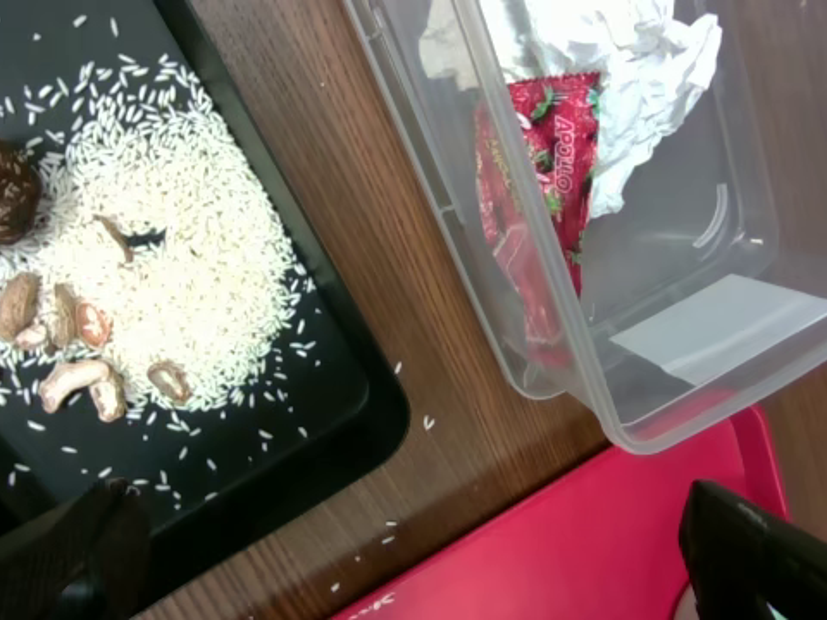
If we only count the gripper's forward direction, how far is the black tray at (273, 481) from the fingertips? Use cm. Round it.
14

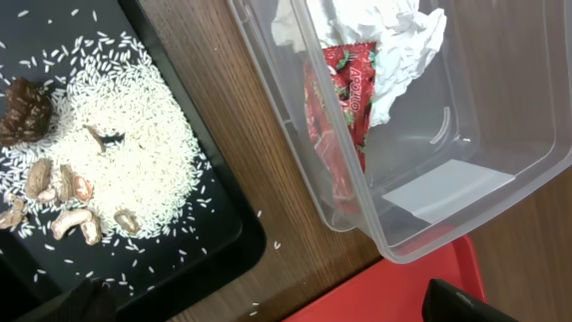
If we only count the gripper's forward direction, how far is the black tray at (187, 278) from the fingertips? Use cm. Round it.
14

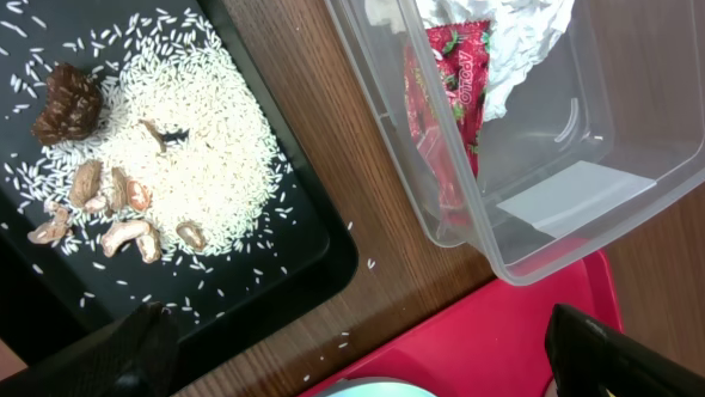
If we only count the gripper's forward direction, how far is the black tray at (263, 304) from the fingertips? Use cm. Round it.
14

